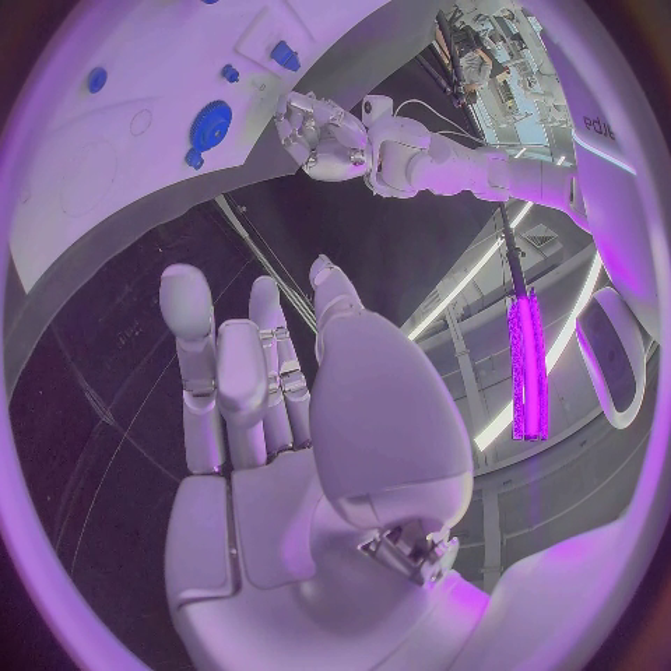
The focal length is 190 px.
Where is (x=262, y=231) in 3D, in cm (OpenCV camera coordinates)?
(-34.9, -43.4, 89.4)

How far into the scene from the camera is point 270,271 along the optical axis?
0.907 metres

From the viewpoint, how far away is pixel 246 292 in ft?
2.752

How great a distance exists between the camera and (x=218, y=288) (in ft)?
2.429

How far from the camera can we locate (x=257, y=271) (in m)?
0.903

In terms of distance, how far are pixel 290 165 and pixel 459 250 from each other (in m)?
1.142

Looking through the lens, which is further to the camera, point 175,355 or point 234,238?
point 234,238

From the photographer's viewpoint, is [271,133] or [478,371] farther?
[478,371]

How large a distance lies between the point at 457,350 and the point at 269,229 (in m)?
2.373

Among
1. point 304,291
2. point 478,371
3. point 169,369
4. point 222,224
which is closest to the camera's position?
point 169,369

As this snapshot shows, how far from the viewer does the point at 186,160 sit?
16.2 centimetres

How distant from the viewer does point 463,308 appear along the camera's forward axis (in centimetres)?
275.4

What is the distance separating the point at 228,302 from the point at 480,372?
9.553 ft

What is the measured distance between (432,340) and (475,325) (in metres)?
0.723

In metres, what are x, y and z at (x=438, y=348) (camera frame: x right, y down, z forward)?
(1.708, 0.174, 2.650)

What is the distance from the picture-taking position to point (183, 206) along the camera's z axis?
239 millimetres

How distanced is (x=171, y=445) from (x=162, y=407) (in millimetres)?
117

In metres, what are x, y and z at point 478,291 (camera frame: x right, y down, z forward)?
(2.627, -0.610, 2.656)

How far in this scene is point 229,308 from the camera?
2.557ft

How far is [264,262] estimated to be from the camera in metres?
0.897

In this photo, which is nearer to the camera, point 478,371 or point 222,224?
point 222,224

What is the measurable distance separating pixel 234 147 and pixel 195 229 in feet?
1.926

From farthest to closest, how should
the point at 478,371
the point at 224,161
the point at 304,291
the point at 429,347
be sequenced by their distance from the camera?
1. the point at 429,347
2. the point at 478,371
3. the point at 304,291
4. the point at 224,161
